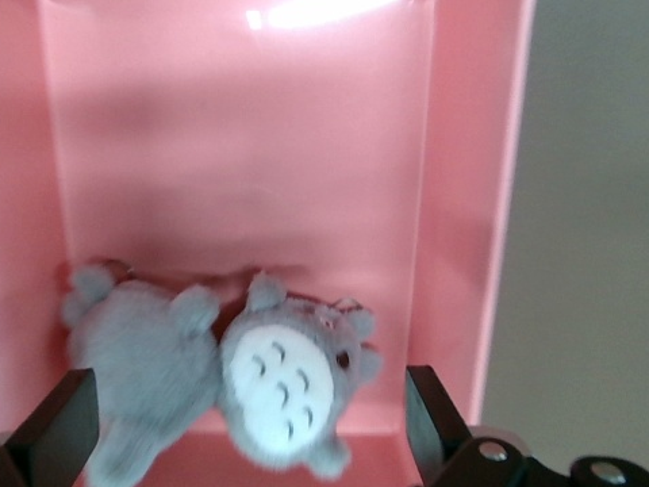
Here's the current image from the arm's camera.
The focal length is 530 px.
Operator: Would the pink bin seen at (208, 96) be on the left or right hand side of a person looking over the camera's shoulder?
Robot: Left.
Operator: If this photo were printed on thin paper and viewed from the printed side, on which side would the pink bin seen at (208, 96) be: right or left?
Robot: Left.
